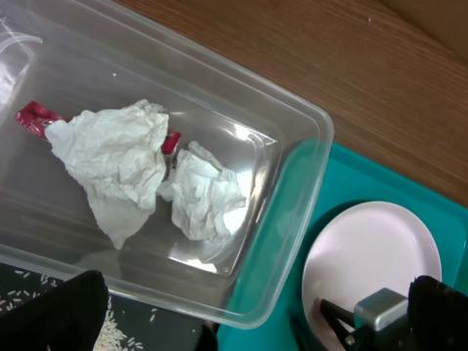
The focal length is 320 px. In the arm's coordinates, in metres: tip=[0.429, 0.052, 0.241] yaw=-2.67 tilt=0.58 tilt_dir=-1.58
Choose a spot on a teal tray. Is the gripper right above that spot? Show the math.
Teal tray: at (359, 181)
Going straight down, the gripper lands at: (192, 223)
Gap right in the image ≈ 0.203 m
Gap up in the image ≈ 0.044 m
Image right, in the arm's axes = (cos(yaw), sin(yaw)) = (cos(-2.67), sin(-2.67)) = (-0.891, -0.454)
Image up, in the arm's axes = (-sin(yaw), cos(yaw)) = (0.454, -0.891)
Move = gap right × image right + gap up × image up = 0.203 × (-0.891, -0.454) + 0.044 × (0.454, -0.891) = (-0.161, -0.131) m
Goal = tip + move = (0.429, 0.052) + (-0.161, -0.131) = (0.268, -0.079) m
Distance to move = √((-0.161)² + (-0.131)²) = 0.208 m
Lined up (within 0.02 m)? 0.208 ≥ 0.02, so no
